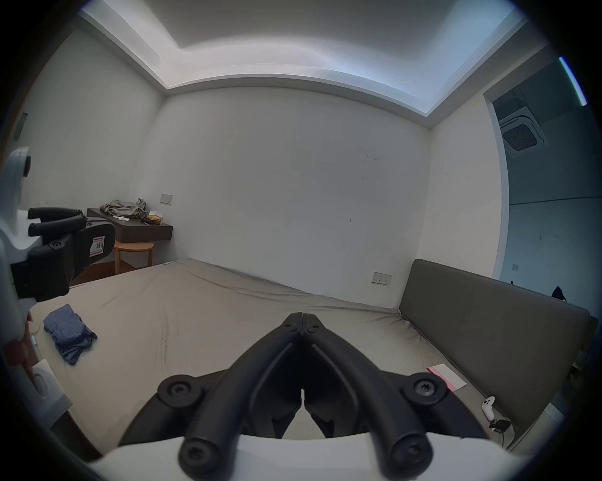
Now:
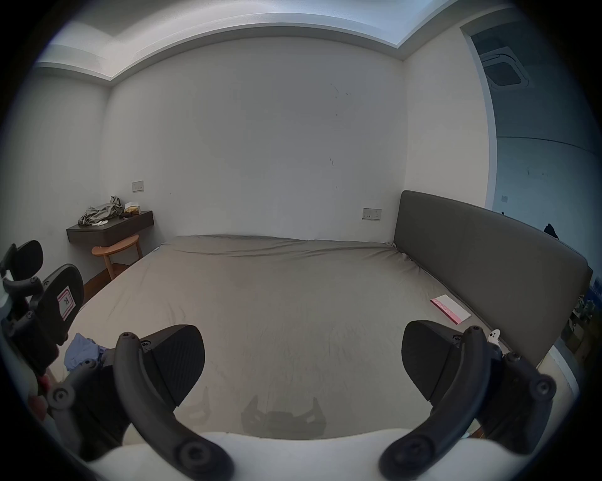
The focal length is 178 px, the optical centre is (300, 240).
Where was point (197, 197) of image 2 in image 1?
[218, 228]
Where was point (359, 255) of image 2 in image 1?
[362, 317]
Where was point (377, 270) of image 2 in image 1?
[377, 334]
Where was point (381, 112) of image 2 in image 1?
[403, 180]
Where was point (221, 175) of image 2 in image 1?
[246, 214]
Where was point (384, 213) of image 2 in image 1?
[393, 280]
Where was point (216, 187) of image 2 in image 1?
[238, 223]
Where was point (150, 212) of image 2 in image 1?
[171, 227]
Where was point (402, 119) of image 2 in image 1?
[422, 188]
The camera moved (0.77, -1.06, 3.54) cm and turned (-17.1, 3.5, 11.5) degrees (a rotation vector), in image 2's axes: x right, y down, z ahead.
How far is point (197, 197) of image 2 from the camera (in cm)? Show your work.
Same point in image 1: (218, 228)
Lens distortion: too large to triangulate
Estimated depth ≈ 129.5 cm
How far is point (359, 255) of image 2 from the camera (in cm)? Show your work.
Same point in image 1: (362, 317)
Lens distortion: too large to triangulate
Estimated depth ≈ 123.3 cm
